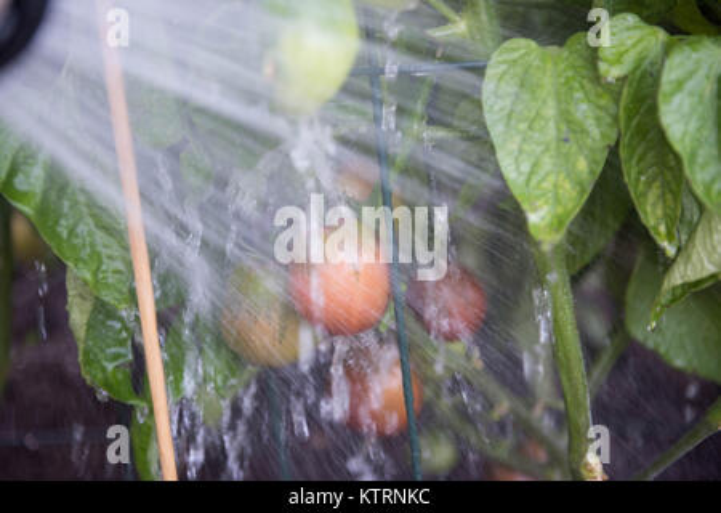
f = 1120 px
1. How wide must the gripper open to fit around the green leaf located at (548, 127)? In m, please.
approximately 0.071 m
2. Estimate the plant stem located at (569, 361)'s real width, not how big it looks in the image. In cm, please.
approximately 1.6 cm
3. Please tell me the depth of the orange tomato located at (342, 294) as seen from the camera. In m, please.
approximately 0.725 m
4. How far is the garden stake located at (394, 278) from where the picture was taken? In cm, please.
approximately 70.6 cm
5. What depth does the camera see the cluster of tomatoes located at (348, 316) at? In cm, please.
approximately 73.3 cm
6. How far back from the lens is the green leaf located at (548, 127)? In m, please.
approximately 0.632 m
